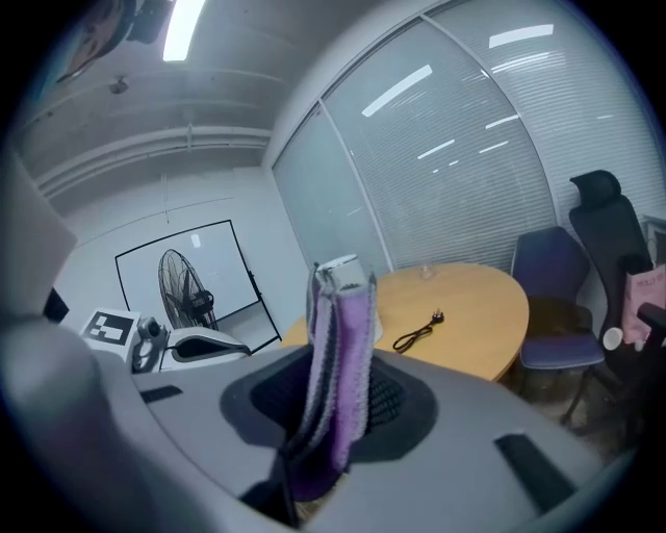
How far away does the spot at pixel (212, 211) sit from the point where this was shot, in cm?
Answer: About 154.0 cm
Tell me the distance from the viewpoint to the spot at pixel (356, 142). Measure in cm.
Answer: About 102.0 cm
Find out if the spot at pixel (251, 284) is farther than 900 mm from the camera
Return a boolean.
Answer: True
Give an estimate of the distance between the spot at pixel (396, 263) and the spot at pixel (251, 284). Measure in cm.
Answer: About 136.9 cm
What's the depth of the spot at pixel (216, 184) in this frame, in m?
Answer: About 1.594 m
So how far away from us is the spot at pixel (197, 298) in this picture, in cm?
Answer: About 85.1 cm
